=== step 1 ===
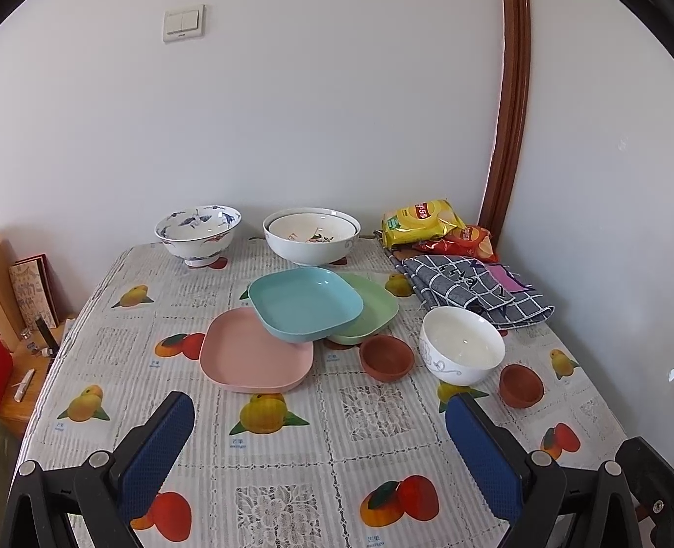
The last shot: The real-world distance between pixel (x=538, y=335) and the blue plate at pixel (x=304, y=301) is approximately 44.0 cm.
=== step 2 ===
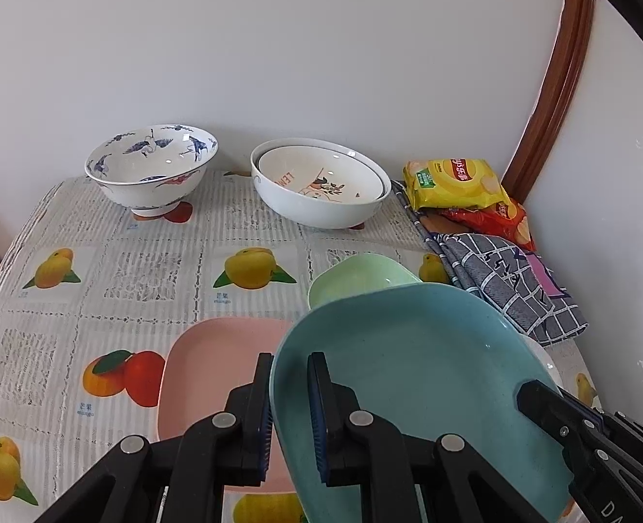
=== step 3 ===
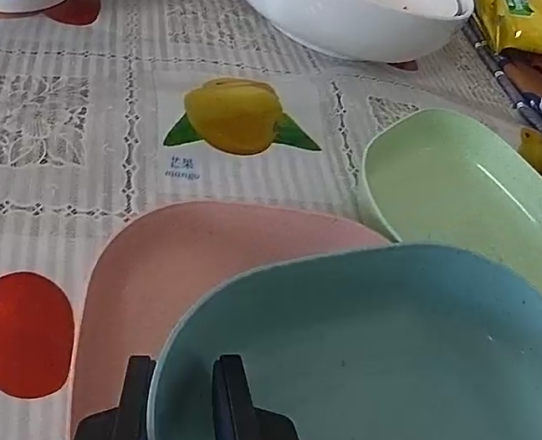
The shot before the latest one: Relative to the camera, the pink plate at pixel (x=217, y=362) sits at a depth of 23.0 cm.
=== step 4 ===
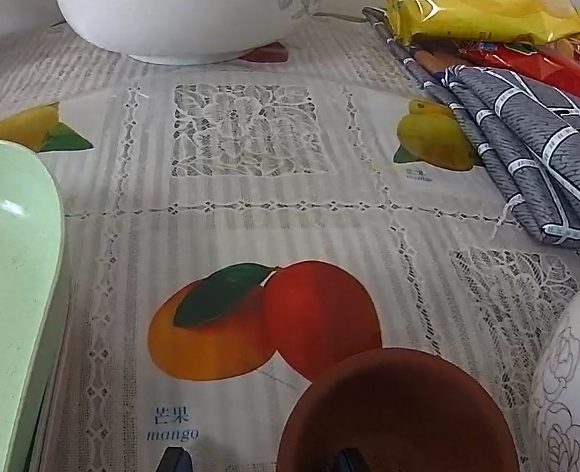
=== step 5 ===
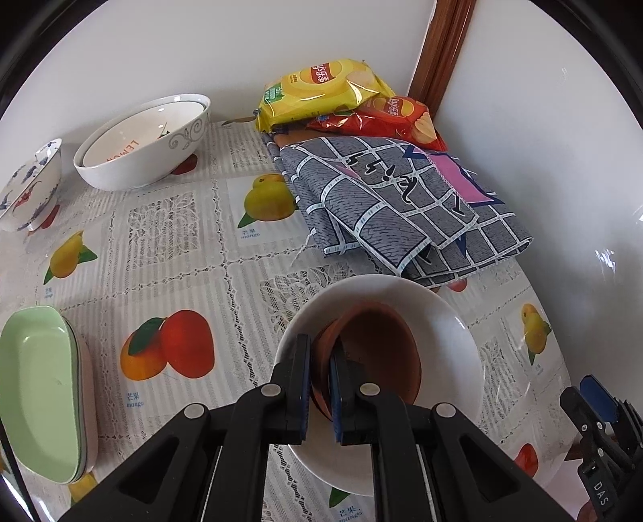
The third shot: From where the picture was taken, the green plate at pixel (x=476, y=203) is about 30.8 cm away.
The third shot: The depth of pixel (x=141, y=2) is 33.7 cm.
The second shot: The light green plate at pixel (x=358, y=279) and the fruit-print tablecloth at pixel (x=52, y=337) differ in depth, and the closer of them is the fruit-print tablecloth.
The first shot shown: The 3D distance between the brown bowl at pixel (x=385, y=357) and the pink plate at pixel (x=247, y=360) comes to 18.2 cm.
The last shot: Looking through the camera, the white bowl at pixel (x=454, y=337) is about 13.6 cm away.
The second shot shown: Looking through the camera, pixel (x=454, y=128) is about 53.6 cm away.
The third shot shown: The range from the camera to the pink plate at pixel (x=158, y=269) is 19.3 cm.
